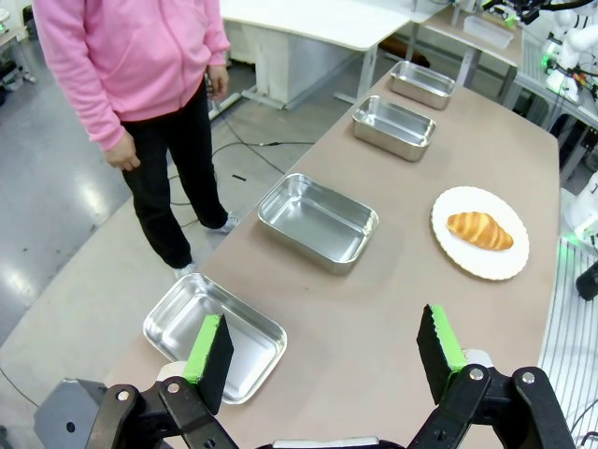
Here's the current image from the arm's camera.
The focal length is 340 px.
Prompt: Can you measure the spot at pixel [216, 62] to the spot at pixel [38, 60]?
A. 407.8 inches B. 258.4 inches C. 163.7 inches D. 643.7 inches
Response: C

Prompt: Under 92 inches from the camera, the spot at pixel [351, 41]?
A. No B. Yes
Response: B

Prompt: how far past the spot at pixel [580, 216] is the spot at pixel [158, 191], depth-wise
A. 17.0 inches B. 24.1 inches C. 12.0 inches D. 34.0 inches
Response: C

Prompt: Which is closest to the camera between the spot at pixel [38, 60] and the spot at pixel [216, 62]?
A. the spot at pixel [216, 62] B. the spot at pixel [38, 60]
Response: A

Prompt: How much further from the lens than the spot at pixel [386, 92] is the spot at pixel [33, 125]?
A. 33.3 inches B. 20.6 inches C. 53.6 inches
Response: C

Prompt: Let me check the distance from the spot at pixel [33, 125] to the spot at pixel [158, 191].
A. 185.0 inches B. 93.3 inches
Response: B

